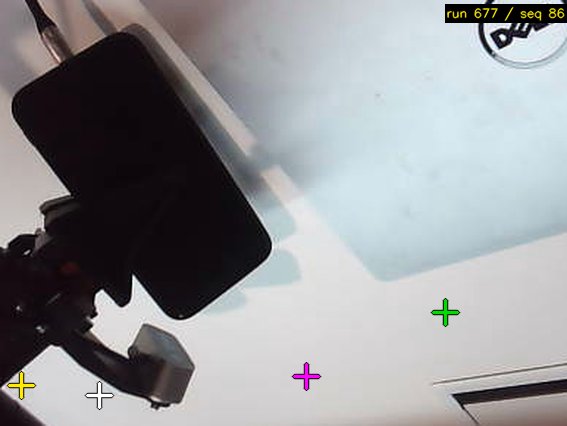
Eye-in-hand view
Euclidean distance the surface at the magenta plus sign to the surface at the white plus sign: 292 mm
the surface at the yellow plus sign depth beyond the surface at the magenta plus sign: 239 mm
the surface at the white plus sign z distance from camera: 753 mm
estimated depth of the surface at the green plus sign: 452 mm
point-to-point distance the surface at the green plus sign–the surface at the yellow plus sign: 569 mm
